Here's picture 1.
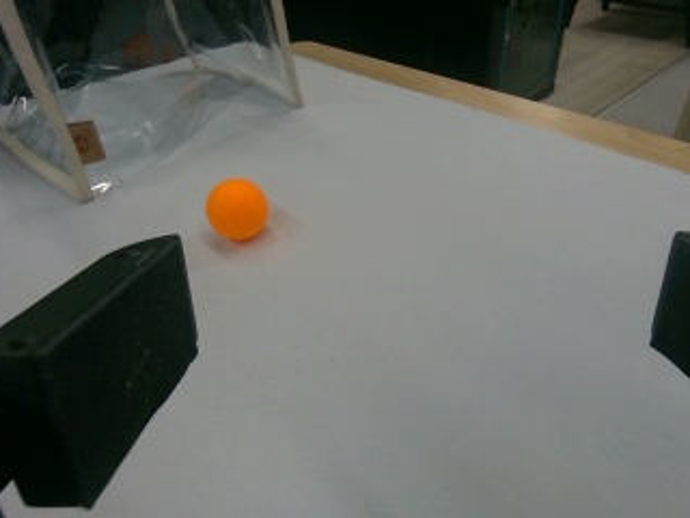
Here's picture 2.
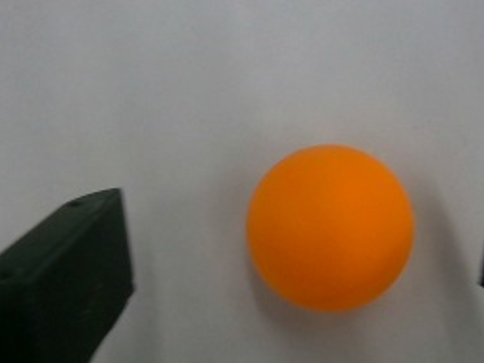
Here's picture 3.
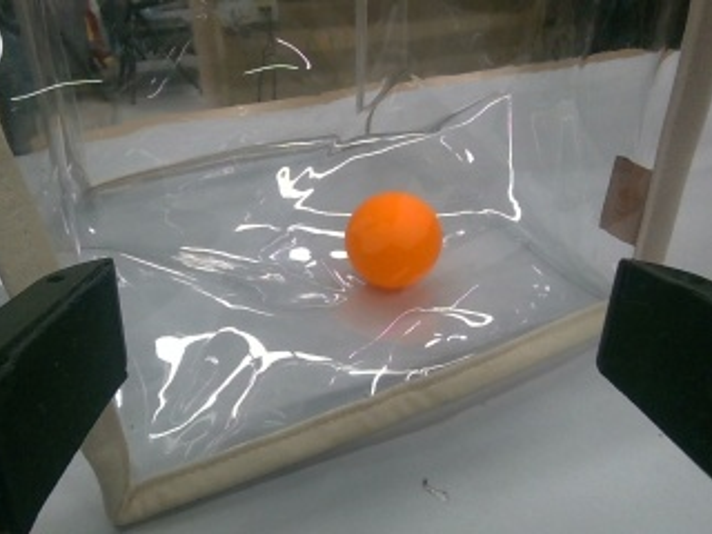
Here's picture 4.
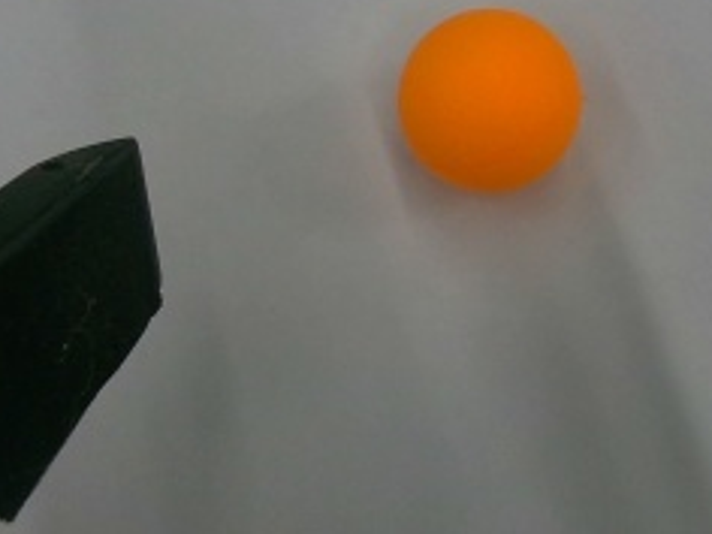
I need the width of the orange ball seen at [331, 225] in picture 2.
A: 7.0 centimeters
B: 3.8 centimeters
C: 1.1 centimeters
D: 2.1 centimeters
B
